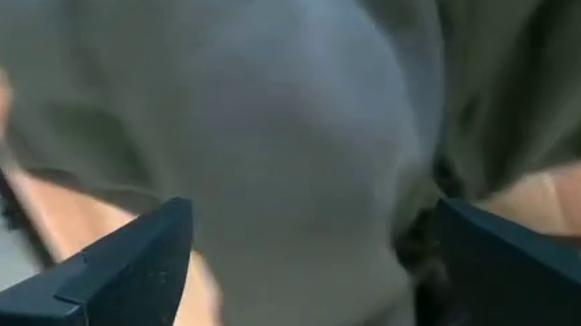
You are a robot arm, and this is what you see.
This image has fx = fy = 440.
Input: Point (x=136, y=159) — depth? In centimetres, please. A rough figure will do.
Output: 26cm from the camera.
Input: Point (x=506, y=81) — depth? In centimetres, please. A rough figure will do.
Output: 23cm from the camera.
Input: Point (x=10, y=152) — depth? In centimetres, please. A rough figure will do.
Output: 29cm from the camera.
